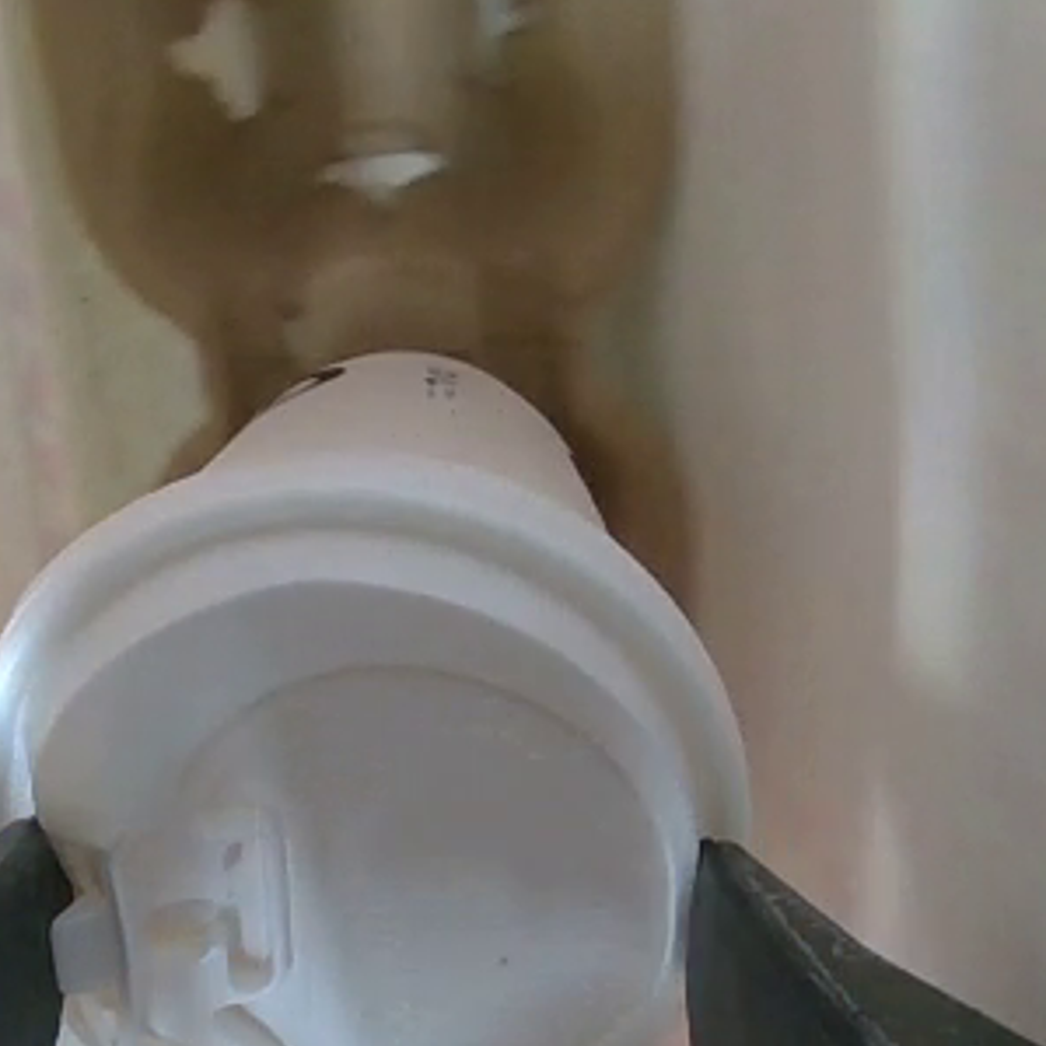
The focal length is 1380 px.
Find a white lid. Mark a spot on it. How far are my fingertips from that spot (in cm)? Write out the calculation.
Where the fingertips would meet: pixel (392, 861), depth ≈ 14.9 cm
White lid: pixel (376, 760), depth ≈ 13.8 cm
Forward = object depth − fingertip depth = 13.8 − 14.9 = -1.1 cm
Right of the fingertips ≈ -0.1 cm
Down from the fingertips ≈ -1.1 cm
Distance = √(forward² + right² + down²) = √((-1.1)² + (-0.1)² + (-1.1)²) = 1.6 cm
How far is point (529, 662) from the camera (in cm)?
13.4
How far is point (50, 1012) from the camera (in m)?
0.13
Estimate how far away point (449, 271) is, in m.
0.23
